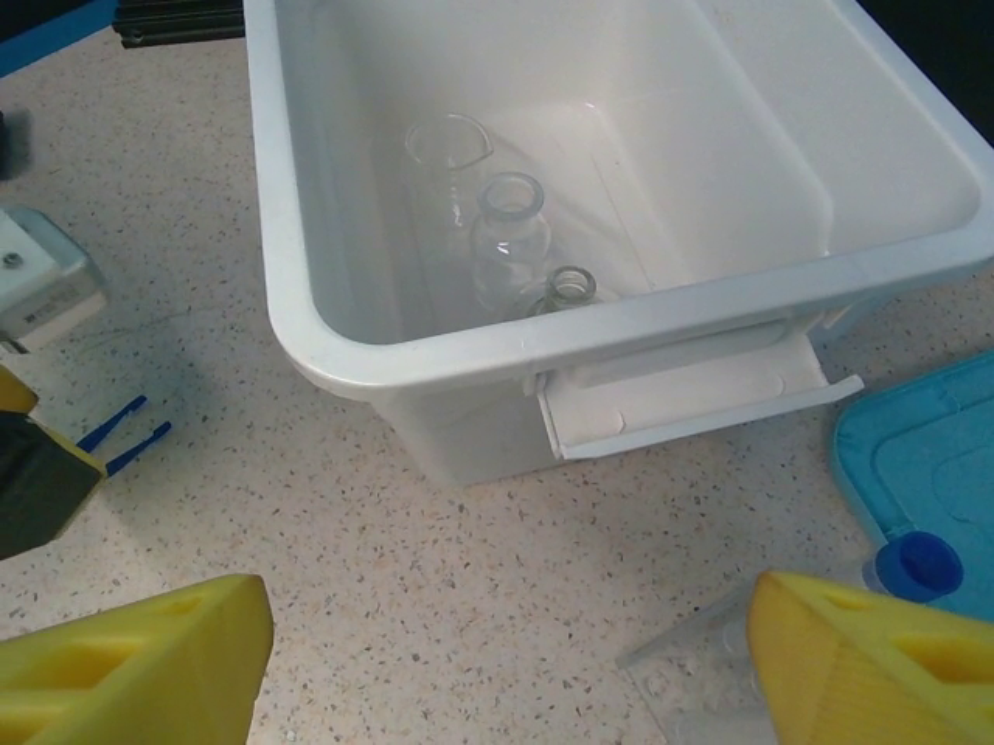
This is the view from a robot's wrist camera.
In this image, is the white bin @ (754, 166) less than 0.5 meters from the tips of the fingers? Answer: yes
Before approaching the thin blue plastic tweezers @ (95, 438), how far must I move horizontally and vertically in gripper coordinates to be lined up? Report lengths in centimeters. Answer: 22.5 centimeters to the left and 10.4 centimeters down
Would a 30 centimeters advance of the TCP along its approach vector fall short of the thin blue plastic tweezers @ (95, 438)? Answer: no
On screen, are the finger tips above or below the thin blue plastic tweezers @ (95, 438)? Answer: below
